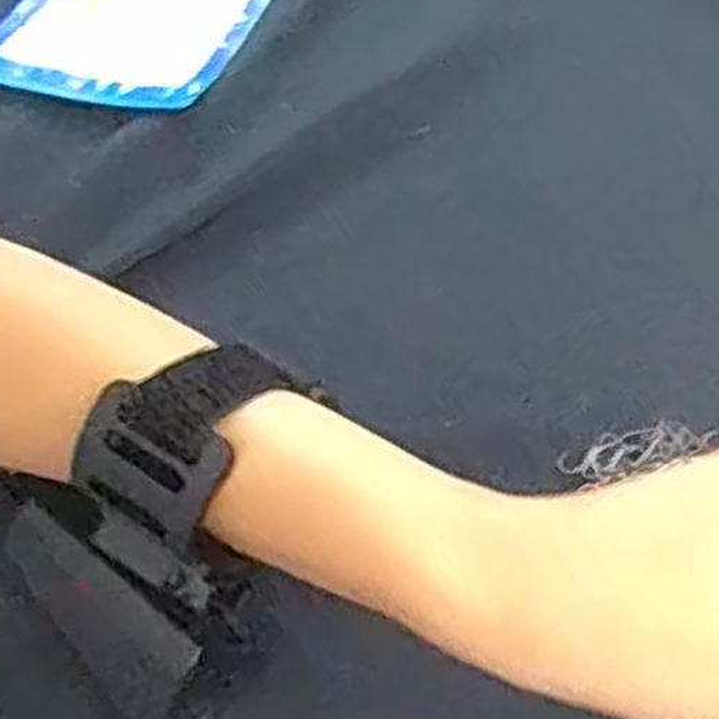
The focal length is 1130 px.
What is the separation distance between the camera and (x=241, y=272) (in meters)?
0.399

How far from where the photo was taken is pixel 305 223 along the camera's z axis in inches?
15.97

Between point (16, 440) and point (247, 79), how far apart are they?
182mm

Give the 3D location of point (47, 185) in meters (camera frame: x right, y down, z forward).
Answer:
(-0.111, -0.064, 0.421)

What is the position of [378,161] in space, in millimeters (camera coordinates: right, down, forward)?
(7, -73, 413)

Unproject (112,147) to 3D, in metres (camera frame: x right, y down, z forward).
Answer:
(-0.089, -0.078, 0.422)

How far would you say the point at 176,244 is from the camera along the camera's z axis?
40.3cm

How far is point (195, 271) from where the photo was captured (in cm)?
39.9

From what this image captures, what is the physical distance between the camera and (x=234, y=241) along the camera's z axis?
40.3cm

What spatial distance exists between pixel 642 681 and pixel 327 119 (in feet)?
0.876

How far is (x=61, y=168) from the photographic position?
0.421 m

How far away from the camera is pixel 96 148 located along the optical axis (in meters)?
0.421

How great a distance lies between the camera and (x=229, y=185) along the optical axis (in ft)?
1.347

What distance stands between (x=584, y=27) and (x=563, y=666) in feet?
1.033

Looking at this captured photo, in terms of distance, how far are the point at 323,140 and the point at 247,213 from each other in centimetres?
4.0

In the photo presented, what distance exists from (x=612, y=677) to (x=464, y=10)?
0.311 meters

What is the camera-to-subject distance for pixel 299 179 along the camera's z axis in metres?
0.410
